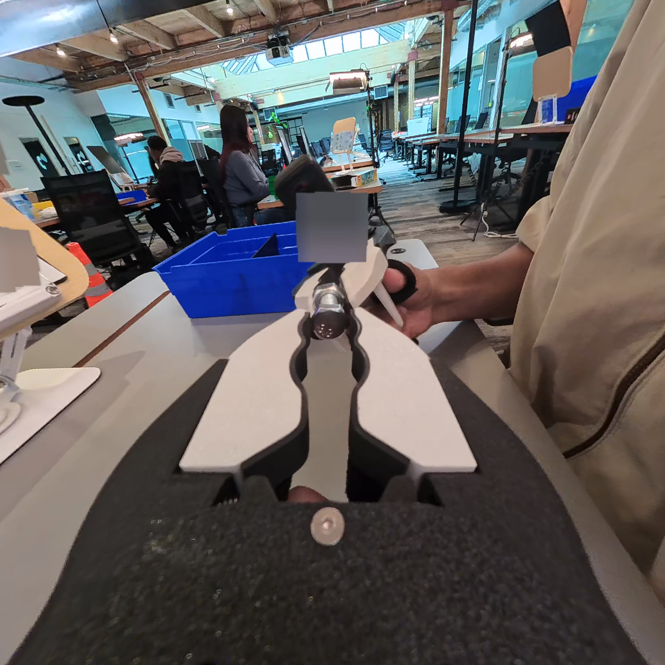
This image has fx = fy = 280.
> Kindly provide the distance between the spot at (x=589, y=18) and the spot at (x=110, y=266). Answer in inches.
about 256 inches
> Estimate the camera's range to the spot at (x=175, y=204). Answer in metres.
about 3.36 metres
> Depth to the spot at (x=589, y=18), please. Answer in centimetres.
about 358 centimetres
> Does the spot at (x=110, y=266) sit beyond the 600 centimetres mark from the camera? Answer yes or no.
no
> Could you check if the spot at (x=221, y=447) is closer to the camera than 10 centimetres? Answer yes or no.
yes
